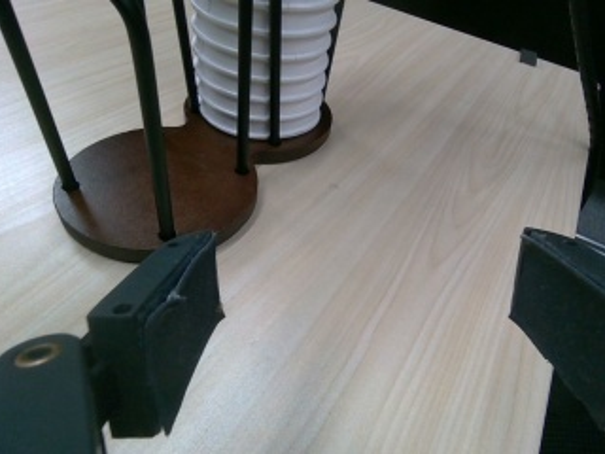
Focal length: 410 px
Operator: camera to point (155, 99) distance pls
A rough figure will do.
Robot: Approx. 150 millimeters
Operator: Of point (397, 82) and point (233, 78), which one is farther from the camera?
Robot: Point (397, 82)
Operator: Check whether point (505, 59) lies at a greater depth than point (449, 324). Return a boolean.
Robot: True
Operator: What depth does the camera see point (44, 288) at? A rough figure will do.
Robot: Approx. 193 millimeters
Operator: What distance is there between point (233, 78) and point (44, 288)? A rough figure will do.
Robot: Approx. 150 millimeters
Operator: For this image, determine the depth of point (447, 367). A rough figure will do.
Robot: Approx. 185 millimeters
